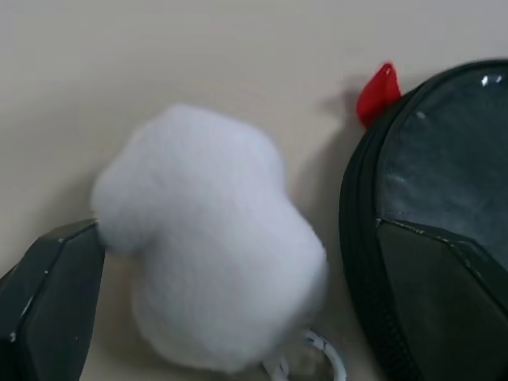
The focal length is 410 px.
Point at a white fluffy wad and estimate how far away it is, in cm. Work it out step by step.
Location: (192, 201)
Opposite edges: (153, 120), (263, 357)
Size in the image = √((263 - 153)² + (357 - 120)²) = 261 px
Actual size ≈ 6.0 cm
Distance = focal length · actual size / size in the image = 410 · 6.0 / 261 = 9.4 cm
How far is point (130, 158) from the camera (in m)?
0.097
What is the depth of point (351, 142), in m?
0.161
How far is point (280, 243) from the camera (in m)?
0.090
